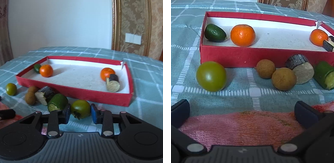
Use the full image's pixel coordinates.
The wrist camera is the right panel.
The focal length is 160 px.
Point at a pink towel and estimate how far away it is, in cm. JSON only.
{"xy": [247, 127], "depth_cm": 12.3}
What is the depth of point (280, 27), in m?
0.400
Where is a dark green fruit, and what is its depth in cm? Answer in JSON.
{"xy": [215, 33], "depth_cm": 27.7}
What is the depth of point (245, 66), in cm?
22.7
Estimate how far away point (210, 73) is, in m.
0.166
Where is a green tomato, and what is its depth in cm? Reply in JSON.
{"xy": [211, 76], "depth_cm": 16.6}
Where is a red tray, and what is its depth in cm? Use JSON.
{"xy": [268, 57], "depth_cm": 22.3}
